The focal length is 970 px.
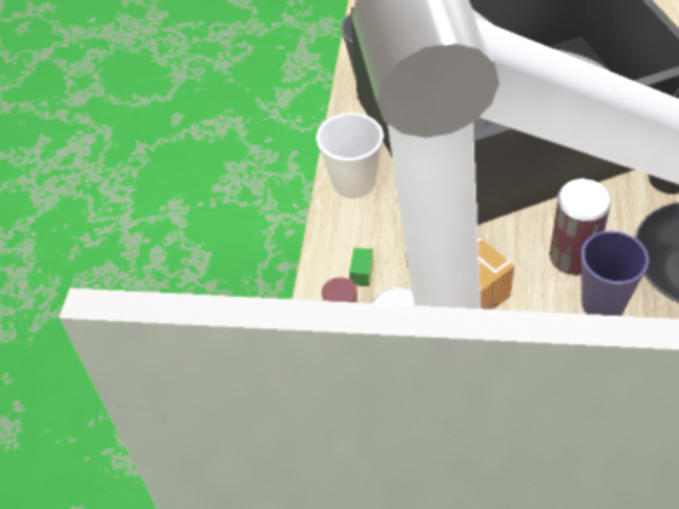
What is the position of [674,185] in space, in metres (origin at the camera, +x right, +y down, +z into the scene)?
(0.464, -0.096, 1.302)

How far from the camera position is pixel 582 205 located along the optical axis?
3.803 ft

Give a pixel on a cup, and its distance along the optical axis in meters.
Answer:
[612,264], 1.197 meters

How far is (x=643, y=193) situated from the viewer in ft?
4.340

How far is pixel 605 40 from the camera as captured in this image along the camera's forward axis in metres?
1.461

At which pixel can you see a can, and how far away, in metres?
[577,223], 1.159 metres

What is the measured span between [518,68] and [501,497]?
310 millimetres

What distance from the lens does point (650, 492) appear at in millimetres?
675

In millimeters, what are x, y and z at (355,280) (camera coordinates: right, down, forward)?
(21, 33, 1251)

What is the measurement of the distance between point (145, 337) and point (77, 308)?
1.59 inches

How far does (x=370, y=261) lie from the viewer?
4.093 feet

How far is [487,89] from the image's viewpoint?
65.4cm

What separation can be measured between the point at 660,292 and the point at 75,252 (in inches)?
60.52

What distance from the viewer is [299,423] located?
644mm

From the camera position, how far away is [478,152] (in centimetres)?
119.0
